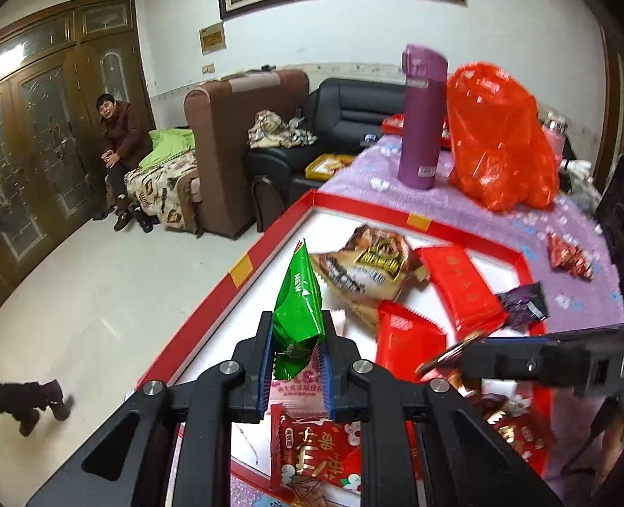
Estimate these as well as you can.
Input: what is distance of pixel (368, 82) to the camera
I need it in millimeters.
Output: 1329 millimeters.
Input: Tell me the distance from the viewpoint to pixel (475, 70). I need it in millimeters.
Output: 254 millimeters.
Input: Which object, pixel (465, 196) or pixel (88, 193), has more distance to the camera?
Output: Pixel (88, 193).
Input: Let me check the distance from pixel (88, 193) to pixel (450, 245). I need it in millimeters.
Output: 2904 millimeters.
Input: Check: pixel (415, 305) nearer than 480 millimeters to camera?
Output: Yes.
